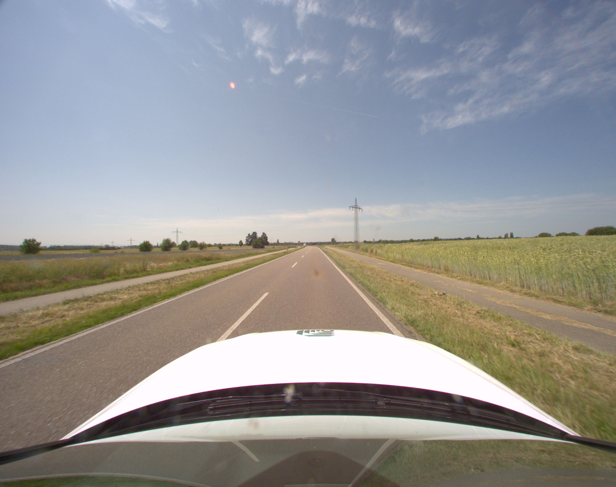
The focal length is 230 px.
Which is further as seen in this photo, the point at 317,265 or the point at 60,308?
the point at 317,265

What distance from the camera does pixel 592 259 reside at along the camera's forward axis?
7438 millimetres

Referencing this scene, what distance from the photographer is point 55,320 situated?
5887 mm

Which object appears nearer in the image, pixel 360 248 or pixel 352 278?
pixel 352 278

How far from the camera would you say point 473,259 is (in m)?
12.1

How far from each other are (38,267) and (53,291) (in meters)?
2.80

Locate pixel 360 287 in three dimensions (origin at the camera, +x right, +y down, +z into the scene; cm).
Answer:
(167, 156, 795)

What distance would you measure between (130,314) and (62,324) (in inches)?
44.0

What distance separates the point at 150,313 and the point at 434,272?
13.8m

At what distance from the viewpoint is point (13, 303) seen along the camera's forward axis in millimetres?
7947

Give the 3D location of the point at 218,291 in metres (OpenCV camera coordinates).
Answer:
(-3.20, 1.66, 7.86)

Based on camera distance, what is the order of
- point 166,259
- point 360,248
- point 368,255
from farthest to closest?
point 360,248
point 368,255
point 166,259

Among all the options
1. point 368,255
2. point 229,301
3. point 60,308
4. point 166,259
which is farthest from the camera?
point 368,255

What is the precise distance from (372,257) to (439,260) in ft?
42.2

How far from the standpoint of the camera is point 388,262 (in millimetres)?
21284

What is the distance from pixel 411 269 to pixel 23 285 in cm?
1983

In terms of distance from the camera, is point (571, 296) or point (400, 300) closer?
point (400, 300)

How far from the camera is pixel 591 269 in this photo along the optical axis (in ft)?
23.8

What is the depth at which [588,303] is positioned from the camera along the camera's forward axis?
6.10m

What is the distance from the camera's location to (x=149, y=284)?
1084 centimetres

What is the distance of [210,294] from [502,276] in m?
11.8

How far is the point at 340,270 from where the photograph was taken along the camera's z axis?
1328 cm

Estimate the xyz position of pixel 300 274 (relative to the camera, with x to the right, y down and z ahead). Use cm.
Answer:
(-61, 162, 1161)
